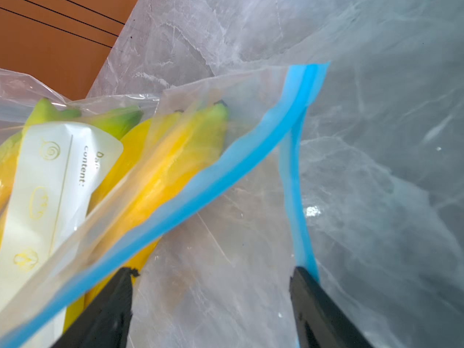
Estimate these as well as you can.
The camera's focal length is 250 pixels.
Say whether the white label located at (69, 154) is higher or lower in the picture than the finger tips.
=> higher
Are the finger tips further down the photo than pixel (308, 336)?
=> no
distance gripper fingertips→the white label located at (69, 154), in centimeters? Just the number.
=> 11.9
